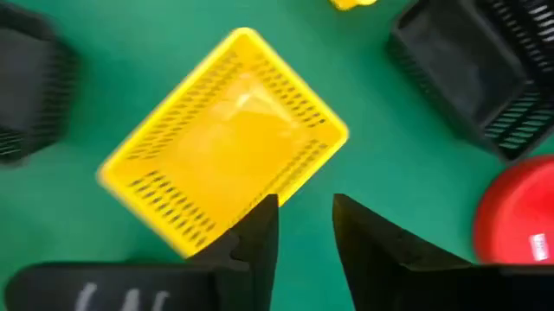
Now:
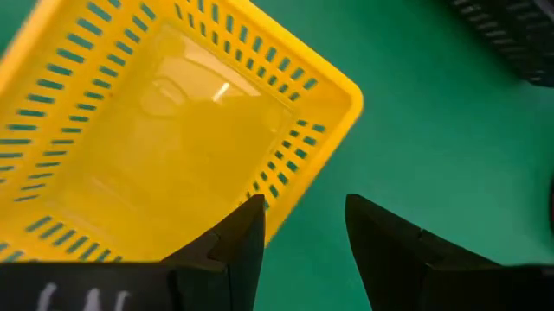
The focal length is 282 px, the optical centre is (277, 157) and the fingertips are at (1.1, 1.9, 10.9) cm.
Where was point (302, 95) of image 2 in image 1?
[315, 125]
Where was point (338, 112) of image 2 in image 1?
[331, 139]
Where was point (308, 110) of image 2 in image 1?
[317, 134]
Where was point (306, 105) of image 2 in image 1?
[317, 131]
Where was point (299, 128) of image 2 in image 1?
[311, 144]
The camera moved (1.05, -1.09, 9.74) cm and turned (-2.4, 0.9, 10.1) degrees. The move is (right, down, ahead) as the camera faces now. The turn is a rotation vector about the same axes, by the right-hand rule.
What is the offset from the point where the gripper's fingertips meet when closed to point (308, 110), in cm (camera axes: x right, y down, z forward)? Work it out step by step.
Same point in image 1: (317, 134)
Lens distortion: small
Corrected for the turn = (317, 134) rotated by (2.4, -0.9, -10.1) degrees = (307, 116)
Shift in y = 116 − 110 = 6 px, too small to triangulate
Depth by eye ≈ 14.5 cm
Right of the camera = (x − centre x) × depth / focal length = (308 − 277) × 14.5 / 282 = 1.6 cm
Down from the camera = (y − centre y) × depth / focal length = (110 − 157) × 14.5 / 282 = -2.4 cm
Offset = (right, down, depth) − fingertips = (1.6, -2.4, 14.5) − (1.1, 1.9, 10.9) = (0.5, -4.3, 3.6) cm
Would the fingertips close on that exact spot? no
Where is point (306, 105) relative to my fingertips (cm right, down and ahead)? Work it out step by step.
Same point in image 1: (317, 131)
Lens distortion: small
Corrected for the turn = (317, 131) rotated by (2.4, -0.9, -10.1) degrees = (306, 113)
Shift in y = 113 − 105 = 8 px, too small to triangulate
Depth by eye ≈ 14.6 cm
Right of the camera = (x − centre x) × depth / focal length = (306 − 277) × 14.6 / 282 = 1.5 cm
Down from the camera = (y − centre y) × depth / focal length = (105 − 157) × 14.6 / 282 = -2.7 cm
Offset = (right, down, depth) − fingertips = (1.5, -2.7, 14.6) − (1.1, 1.9, 10.9) = (0.4, -4.6, 3.7) cm
Would the fingertips close on that exact spot? no
